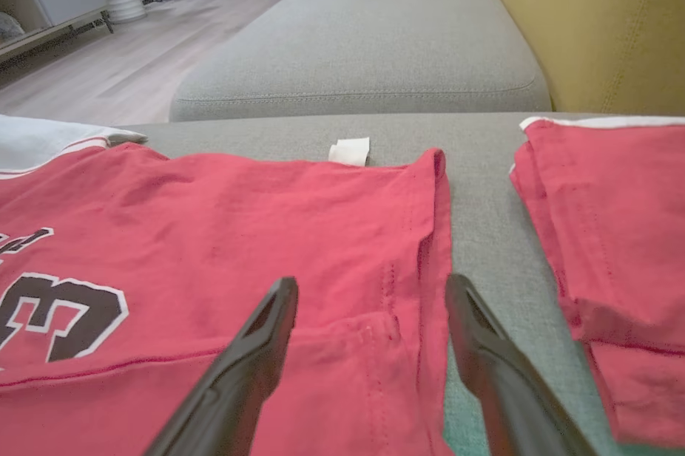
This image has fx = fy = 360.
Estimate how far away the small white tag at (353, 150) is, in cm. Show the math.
Physical size ≈ 2.9 cm
Edges: (330, 148), (369, 152)
Size in pixels = sqrt((369 - 330)^2 + (152 - 148)^2) = 39 px
Depth = focal length * physical size / size in pixels = 360 * 2.9 / 39 = 26.8 cm
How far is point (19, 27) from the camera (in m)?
1.941
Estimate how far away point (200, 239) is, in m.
0.199
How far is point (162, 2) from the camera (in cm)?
309.4
